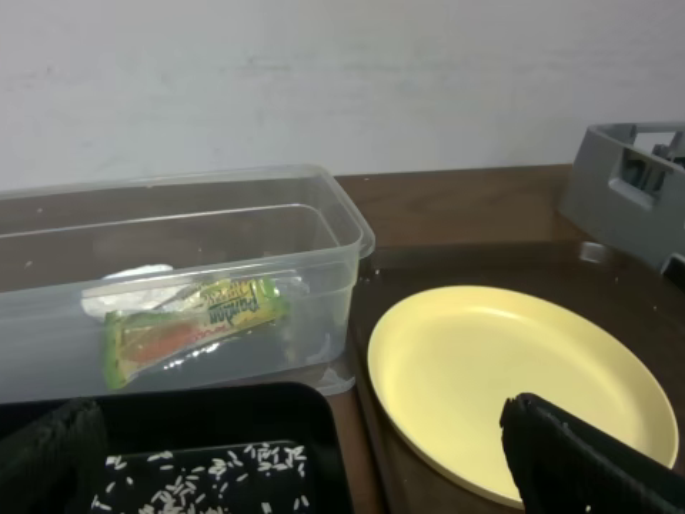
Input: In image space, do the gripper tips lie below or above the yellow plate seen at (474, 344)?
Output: below
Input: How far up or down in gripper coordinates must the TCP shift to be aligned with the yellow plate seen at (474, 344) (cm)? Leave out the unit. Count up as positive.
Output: -13.9
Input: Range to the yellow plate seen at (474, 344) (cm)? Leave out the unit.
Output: 34.7
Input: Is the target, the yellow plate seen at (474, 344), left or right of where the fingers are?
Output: right
